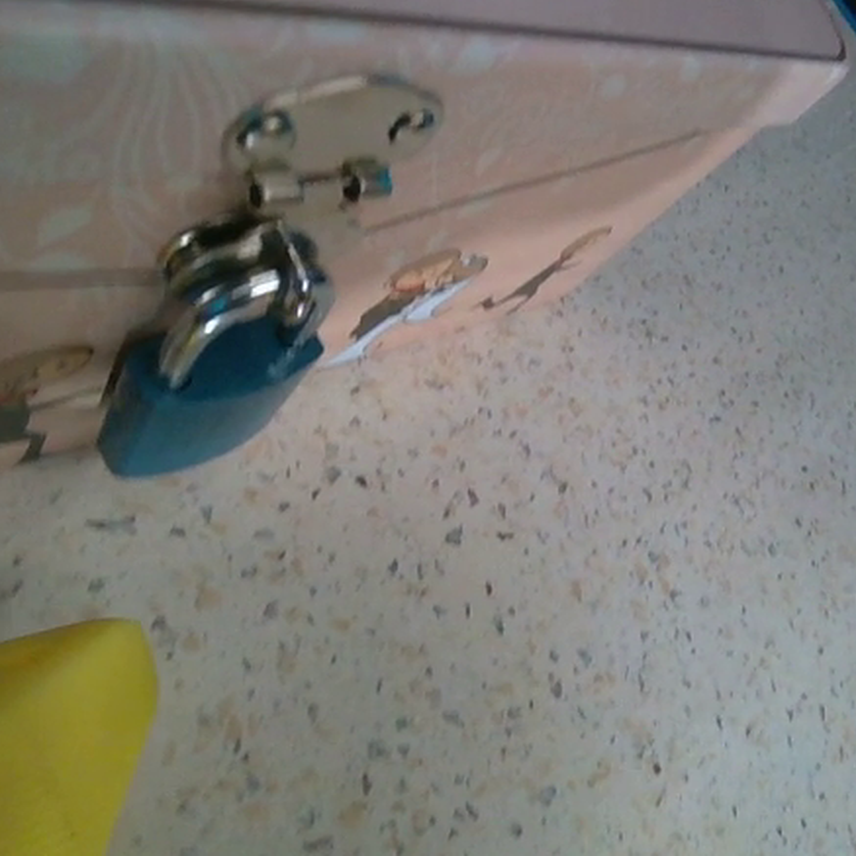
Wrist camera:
<question>Would the test x < width / 2 evaluate to true for the padlock seen at (204, 386)?</question>
<answer>yes</answer>
<question>If someone looks at this photo as it is, which side, left or right, should they search for the padlock seen at (204, 386)?</question>
<answer>left</answer>
